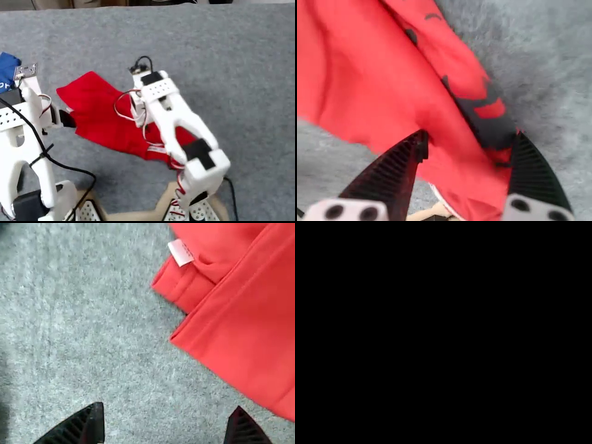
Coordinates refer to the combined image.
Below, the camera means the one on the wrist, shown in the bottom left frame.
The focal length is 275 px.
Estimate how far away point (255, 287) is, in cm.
15.9
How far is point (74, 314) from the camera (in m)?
0.190
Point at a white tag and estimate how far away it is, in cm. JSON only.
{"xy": [180, 252], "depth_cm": 16.7}
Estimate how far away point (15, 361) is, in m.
0.204
